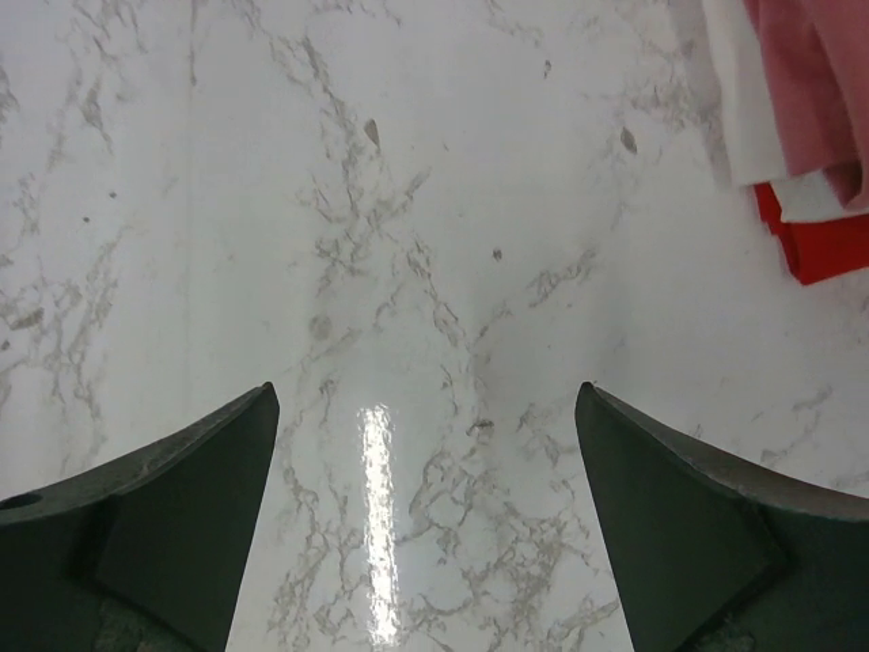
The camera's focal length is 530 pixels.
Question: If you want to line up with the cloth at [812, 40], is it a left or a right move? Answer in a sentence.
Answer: That's right.

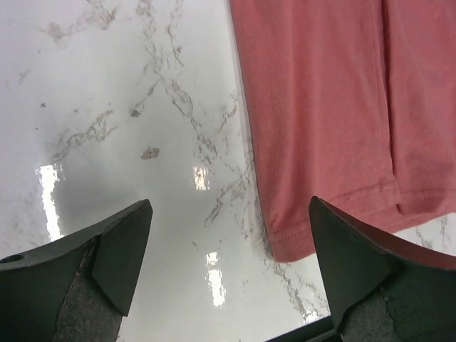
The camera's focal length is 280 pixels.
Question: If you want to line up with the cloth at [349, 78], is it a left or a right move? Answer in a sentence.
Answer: That's right.

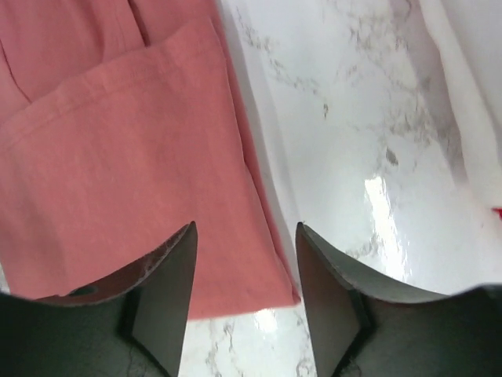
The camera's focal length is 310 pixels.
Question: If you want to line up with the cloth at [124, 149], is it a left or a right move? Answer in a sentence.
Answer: That's left.

